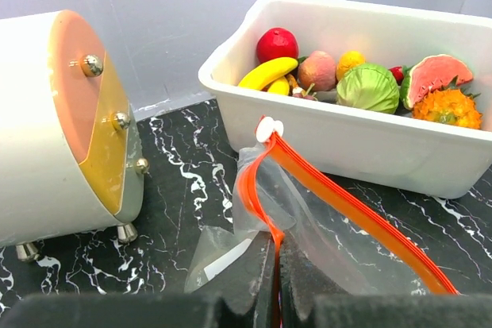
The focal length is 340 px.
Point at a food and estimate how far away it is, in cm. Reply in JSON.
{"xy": [277, 43], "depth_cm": 58.0}
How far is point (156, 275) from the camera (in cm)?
43.0
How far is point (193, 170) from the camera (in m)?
0.546
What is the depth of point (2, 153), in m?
0.292
